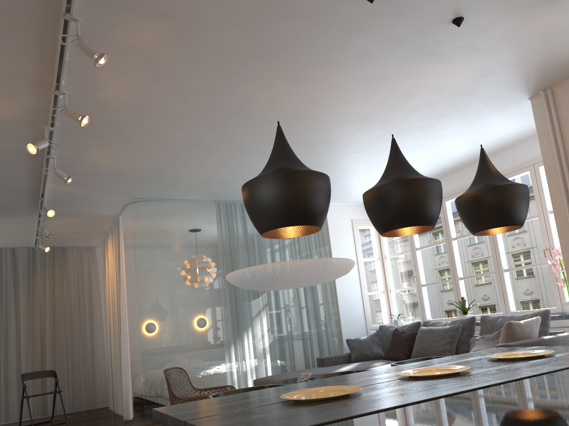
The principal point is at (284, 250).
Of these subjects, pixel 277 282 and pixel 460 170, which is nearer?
pixel 277 282

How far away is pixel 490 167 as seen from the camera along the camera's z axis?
2.91m

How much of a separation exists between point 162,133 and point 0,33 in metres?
1.67

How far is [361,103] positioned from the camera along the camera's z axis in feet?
13.7

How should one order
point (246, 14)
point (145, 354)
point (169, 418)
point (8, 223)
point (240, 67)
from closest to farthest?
point (169, 418), point (246, 14), point (240, 67), point (145, 354), point (8, 223)

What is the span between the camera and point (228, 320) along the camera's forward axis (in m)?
6.37

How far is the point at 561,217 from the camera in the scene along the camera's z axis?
4.23 meters

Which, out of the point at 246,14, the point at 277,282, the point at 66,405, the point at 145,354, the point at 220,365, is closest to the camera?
the point at 246,14

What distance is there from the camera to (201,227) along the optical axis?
6441 mm

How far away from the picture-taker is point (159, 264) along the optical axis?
609 cm

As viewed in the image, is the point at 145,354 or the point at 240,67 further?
the point at 145,354

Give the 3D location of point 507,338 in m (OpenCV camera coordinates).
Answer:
(1.95, 0.77, 4.30)

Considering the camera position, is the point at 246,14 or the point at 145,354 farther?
the point at 145,354

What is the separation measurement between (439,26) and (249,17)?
124 centimetres

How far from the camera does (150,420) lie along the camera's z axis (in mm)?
5689

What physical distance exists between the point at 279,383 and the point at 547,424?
456cm

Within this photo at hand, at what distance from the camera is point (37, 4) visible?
256 cm

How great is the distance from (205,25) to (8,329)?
6.76 m

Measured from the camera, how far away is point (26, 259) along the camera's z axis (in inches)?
319

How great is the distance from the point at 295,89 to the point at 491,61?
1.49m

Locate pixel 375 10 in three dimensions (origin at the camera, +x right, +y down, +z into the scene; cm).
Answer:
(55, -143, 293)

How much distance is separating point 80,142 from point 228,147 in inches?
52.6

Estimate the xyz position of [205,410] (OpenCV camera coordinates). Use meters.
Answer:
(-0.34, 0.69, 2.11)
